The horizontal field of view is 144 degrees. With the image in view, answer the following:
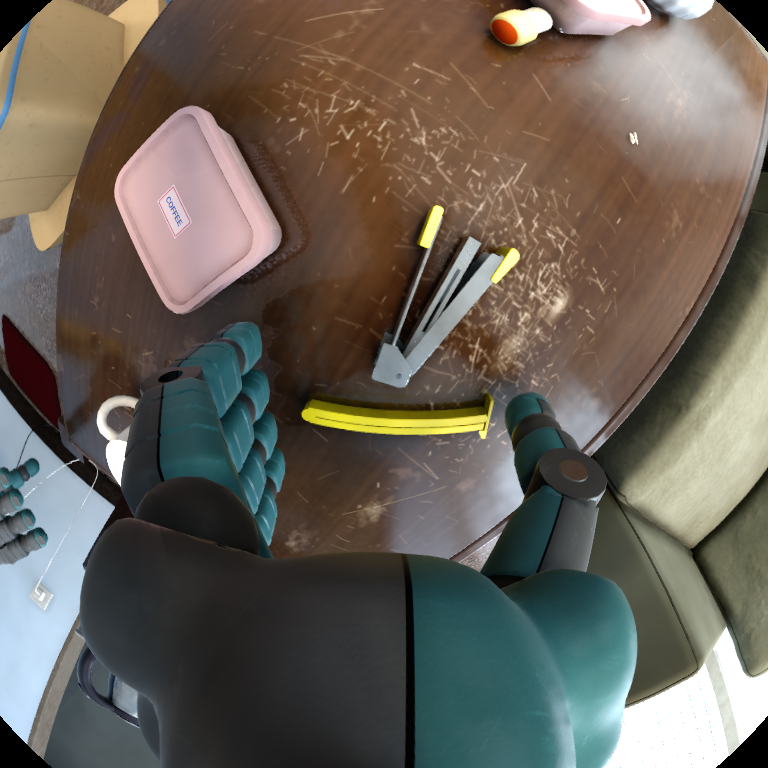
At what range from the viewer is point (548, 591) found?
3.9 cm

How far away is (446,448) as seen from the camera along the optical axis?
22.1 cm

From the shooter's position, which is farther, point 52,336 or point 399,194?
point 52,336

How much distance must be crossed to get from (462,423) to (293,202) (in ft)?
0.567

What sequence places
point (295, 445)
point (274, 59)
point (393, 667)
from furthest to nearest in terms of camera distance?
1. point (295, 445)
2. point (274, 59)
3. point (393, 667)

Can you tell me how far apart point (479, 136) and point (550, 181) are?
0.049 metres

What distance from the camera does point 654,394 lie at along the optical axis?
351mm

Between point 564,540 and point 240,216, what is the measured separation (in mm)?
177

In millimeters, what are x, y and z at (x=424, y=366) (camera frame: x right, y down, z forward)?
(26, -11, 192)

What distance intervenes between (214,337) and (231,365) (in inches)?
1.19

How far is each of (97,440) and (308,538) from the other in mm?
284

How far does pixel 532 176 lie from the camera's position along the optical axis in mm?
133

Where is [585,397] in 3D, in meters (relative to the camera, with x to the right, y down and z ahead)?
(0.152, 0.010, 0.197)

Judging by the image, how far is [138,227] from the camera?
0.113m

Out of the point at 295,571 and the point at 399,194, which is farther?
the point at 399,194

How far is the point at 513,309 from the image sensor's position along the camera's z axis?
0.563ft

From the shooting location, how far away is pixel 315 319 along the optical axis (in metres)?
0.180

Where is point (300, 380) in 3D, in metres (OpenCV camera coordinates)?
(-0.056, -0.002, 0.200)

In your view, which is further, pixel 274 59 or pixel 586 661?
pixel 274 59

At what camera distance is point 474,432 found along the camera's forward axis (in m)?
0.214

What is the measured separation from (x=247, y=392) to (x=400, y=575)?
0.139 metres

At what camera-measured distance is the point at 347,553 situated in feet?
0.133

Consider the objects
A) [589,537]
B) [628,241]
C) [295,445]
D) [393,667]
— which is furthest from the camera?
[295,445]
